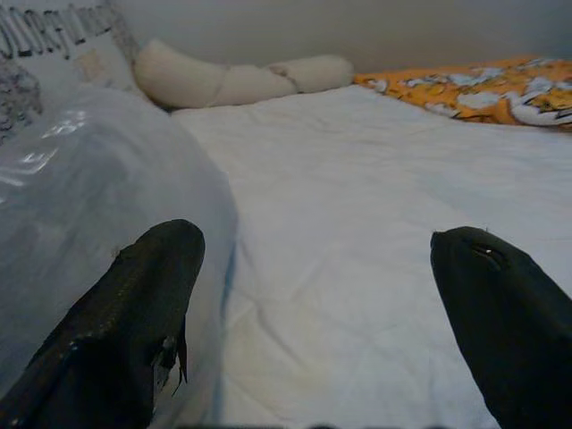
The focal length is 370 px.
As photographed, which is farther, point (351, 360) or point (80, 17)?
point (80, 17)

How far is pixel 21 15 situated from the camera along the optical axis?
0.501 meters

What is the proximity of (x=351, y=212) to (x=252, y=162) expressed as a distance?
29.7 centimetres

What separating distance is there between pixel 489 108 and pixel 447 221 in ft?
1.730

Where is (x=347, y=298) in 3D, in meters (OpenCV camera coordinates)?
(0.065, 0.091, 0.391)

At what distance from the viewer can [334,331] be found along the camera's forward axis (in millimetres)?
354

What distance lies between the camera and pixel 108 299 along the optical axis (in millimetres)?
64

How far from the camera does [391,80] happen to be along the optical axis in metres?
1.285

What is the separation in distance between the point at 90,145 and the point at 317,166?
0.528 meters

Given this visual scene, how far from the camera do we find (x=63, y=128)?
0.236 metres

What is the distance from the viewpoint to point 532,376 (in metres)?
0.063

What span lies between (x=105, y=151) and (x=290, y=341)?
0.757 ft

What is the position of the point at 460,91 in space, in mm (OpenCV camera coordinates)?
(542, -382, 1122)

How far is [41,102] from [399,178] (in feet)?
1.840

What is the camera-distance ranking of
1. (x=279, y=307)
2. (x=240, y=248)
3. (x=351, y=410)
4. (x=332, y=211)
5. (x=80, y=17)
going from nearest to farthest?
(x=351, y=410), (x=279, y=307), (x=240, y=248), (x=332, y=211), (x=80, y=17)

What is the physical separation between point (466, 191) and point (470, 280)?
58.3 cm

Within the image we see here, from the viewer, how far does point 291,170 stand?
2.373 feet

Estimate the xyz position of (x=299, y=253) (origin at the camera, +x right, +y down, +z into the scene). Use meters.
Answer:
(0.016, 0.050, 0.465)

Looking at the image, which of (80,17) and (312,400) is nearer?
(312,400)

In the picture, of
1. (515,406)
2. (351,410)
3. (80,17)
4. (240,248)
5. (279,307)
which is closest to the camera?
(515,406)

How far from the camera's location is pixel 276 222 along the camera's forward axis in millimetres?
543

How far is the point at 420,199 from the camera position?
585 mm

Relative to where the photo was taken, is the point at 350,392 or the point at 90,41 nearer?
the point at 350,392
